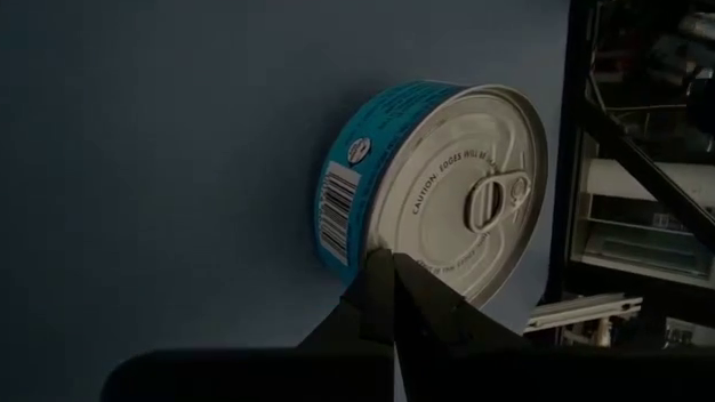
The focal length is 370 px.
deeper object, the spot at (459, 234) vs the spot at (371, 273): The spot at (459, 234).
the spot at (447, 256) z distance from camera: 0.14 m.
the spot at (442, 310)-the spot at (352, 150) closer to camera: The spot at (442, 310).
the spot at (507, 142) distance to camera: 0.14 m.
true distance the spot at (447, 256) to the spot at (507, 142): 0.05 m.
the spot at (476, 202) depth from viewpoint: 0.14 m.
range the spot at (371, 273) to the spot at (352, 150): 0.05 m.
